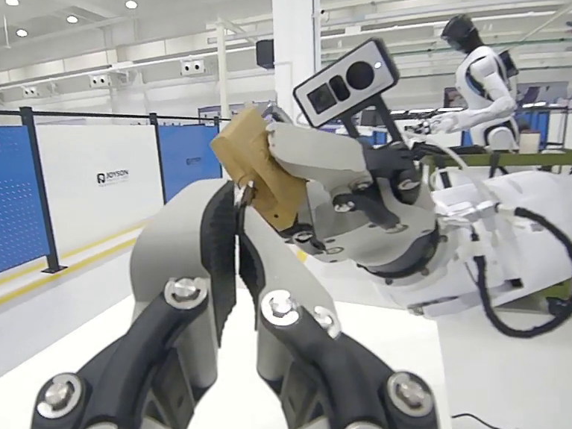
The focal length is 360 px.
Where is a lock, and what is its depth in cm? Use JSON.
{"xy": [252, 163], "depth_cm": 14.1}
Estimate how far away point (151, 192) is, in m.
3.687
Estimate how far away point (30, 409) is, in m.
0.448
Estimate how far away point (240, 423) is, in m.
0.422
